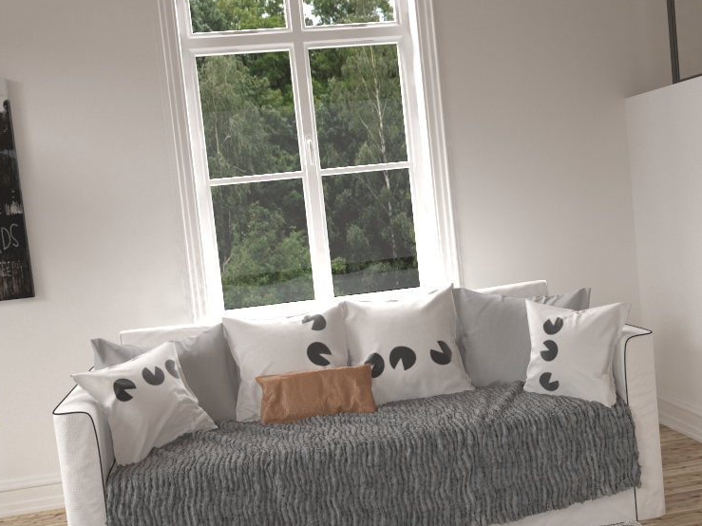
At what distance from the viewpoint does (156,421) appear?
108 inches

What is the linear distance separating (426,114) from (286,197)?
2.47ft

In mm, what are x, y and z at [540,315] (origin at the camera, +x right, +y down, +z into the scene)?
(675, 187, 2965)

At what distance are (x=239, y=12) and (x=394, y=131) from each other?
2.92 feet

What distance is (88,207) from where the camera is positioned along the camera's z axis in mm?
3620

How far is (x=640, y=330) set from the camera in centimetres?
282

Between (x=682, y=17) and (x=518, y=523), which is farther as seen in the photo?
(x=682, y=17)

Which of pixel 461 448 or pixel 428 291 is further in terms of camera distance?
pixel 428 291

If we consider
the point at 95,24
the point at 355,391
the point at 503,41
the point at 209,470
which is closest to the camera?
the point at 209,470

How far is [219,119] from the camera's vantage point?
12.7ft

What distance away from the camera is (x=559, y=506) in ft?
8.98

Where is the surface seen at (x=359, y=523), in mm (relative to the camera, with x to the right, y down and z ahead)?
(27, 816, 2636)

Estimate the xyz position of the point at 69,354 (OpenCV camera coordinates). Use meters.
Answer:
(-1.19, 0.39, 3.64)

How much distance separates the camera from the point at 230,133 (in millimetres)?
3893

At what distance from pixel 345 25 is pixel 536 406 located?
205 centimetres

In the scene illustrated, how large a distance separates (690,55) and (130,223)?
8.23 ft

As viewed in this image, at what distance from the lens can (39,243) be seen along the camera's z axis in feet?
11.8

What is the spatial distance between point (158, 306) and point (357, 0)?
1.68 m

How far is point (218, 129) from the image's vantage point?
12.7 feet

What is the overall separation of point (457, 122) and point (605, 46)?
0.81m

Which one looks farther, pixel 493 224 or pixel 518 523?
pixel 493 224

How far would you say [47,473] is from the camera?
366 cm

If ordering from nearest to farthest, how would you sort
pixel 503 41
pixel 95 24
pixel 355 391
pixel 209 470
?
pixel 209 470 → pixel 355 391 → pixel 95 24 → pixel 503 41
